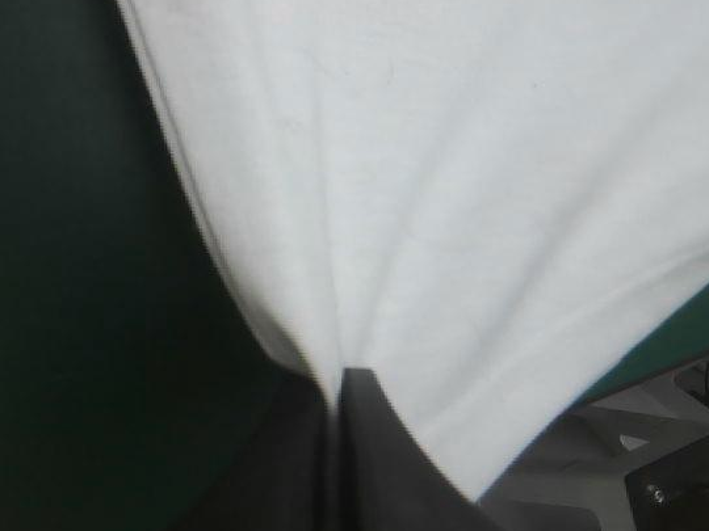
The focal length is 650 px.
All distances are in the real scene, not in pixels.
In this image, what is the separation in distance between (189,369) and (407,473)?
0.128 metres

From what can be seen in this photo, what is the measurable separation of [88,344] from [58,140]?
58 mm

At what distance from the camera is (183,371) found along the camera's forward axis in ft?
0.645

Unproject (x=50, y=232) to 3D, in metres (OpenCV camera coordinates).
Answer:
(-0.084, -0.009, 0.176)

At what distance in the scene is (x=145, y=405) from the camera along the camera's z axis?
0.193m

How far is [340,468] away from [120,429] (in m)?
0.110

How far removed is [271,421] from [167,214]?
108 millimetres

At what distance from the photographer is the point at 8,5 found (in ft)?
0.542

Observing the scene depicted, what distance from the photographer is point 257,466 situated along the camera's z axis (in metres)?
0.084

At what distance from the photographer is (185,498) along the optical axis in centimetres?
20.2

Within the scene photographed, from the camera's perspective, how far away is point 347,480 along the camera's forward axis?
97mm

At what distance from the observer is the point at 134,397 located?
0.629 ft

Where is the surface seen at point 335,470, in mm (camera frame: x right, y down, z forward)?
(-3, 34, 111)

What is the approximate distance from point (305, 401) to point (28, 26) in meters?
0.133

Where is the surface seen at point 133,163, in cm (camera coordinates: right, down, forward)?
(-6.3, -2.9, 18.1)

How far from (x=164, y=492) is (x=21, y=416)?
0.157 ft

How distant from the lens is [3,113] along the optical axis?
16.8cm

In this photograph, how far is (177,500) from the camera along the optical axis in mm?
201
